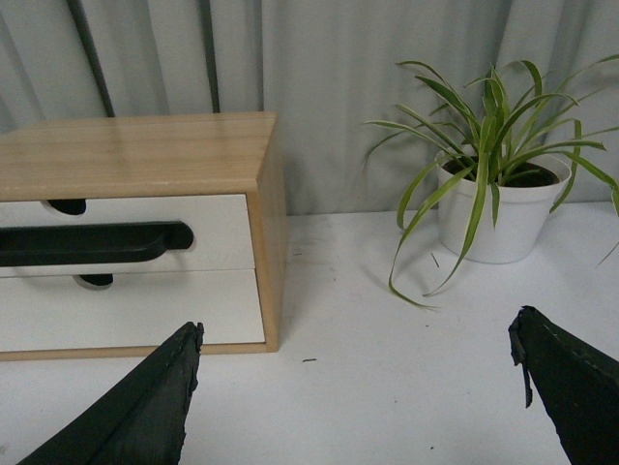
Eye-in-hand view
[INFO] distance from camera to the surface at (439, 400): 15.2 inches
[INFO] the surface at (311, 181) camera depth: 27.4 inches
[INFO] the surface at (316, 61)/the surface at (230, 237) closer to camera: The surface at (230, 237)
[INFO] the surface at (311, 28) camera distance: 21.5 inches
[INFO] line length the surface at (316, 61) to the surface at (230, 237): 13.9 inches
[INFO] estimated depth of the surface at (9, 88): 23.2 inches
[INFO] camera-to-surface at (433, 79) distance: 23.4 inches
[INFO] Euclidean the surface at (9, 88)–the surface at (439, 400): 29.2 inches
